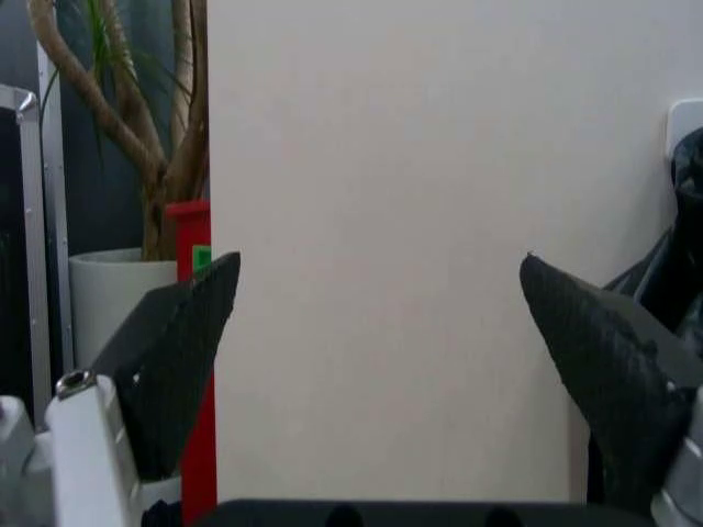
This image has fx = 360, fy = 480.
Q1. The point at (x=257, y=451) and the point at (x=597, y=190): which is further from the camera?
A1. The point at (x=257, y=451).

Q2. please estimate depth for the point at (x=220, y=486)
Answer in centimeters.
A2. Approximately 52.4 cm.

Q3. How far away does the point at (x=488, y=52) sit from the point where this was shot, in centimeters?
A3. Approximately 43.1 cm.

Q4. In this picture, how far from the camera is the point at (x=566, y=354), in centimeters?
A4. Approximately 9.7 cm.

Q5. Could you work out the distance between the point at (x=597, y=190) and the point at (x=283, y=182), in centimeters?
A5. Approximately 38.5 cm.

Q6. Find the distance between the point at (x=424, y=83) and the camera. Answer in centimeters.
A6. Approximately 44.8 cm.

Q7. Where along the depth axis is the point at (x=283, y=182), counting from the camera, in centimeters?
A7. Approximately 48.9 cm.

